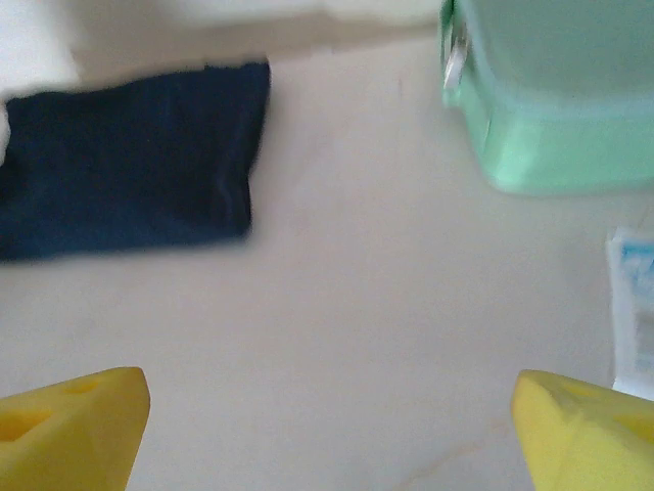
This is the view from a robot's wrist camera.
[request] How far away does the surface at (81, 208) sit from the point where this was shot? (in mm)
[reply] Depth: 350 mm.
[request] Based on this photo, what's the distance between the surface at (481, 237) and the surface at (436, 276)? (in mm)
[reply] It's about 46 mm.
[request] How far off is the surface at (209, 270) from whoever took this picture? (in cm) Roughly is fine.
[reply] Looks like 33 cm.
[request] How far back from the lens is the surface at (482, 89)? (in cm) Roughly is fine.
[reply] 28 cm, roughly.
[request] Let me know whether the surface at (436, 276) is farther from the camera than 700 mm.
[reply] No
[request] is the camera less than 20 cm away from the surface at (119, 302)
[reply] No
